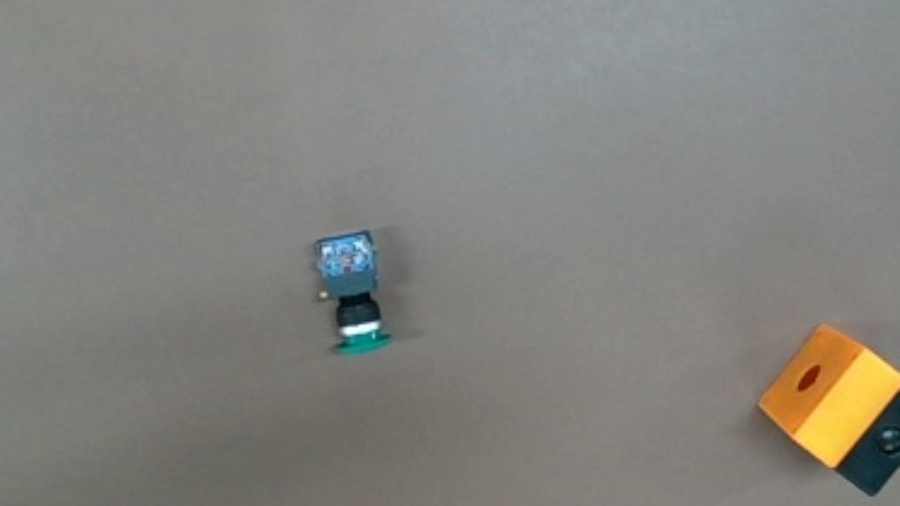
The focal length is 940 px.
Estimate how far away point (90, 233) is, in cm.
64.0
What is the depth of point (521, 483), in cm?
65.4
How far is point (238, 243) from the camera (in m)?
0.640
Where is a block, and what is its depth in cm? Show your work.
Location: (840, 400)
Edges: (813, 453), (887, 361)
Apparent span = sqrt((887 - 813)^2 + (453 - 361)^2) = 118 px
Physical span: about 7.2 cm
Depth = focal length * physical span / apparent span = 940 * 7.2 / 118 = 57.4 cm
